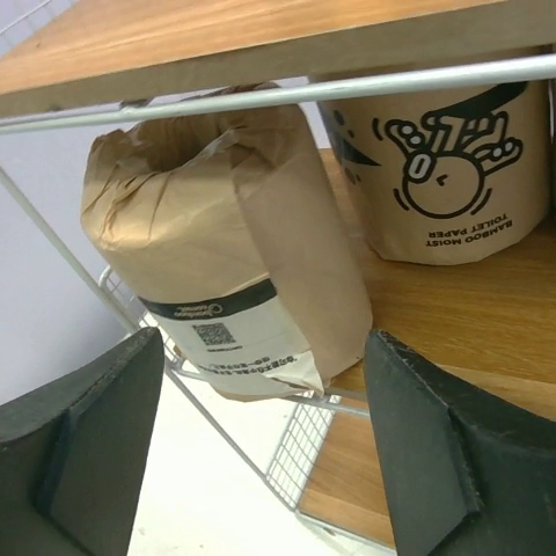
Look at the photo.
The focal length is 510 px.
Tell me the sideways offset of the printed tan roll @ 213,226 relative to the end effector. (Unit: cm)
1.7 cm left or so.
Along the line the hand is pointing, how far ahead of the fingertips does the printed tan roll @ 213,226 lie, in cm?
Approx. 3.9 cm.
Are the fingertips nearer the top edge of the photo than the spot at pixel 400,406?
Yes.
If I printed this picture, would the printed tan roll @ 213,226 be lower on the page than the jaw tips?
No.
